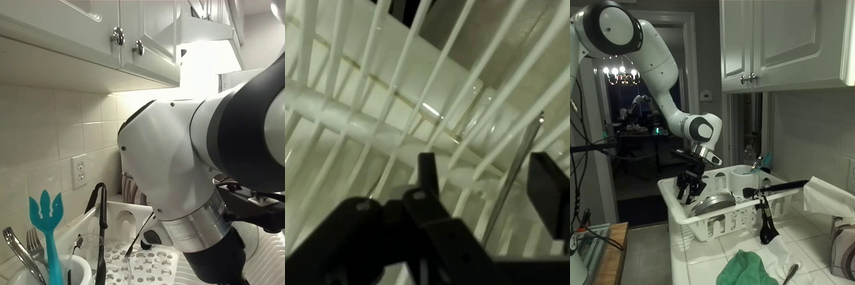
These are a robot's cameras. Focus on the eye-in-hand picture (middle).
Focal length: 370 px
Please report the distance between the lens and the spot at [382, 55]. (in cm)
21.9
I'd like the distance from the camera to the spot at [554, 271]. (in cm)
9.4
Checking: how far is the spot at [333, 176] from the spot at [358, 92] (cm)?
5.0
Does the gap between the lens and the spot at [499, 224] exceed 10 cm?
yes
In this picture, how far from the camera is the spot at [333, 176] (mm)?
208
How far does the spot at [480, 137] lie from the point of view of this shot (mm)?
225
